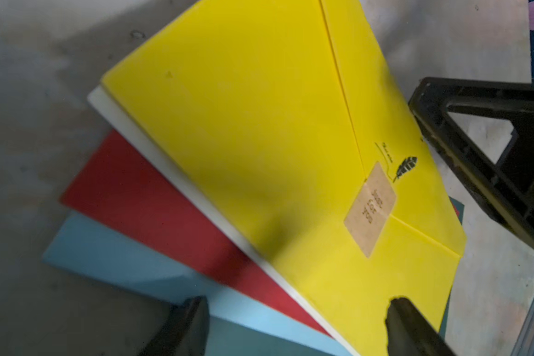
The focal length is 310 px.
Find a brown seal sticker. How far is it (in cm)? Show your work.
Pixel: (367, 218)
Edges: (355, 241), (387, 176)
Apparent size = sqrt((387 - 355)^2 + (241 - 176)^2) = 72 px
Real size: about 3.8 cm
Distance from the camera = focal length * real size / apparent size = 310 * 3.8 / 72 = 16.4 cm
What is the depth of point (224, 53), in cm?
10.1
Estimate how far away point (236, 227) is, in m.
0.108
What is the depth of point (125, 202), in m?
0.088
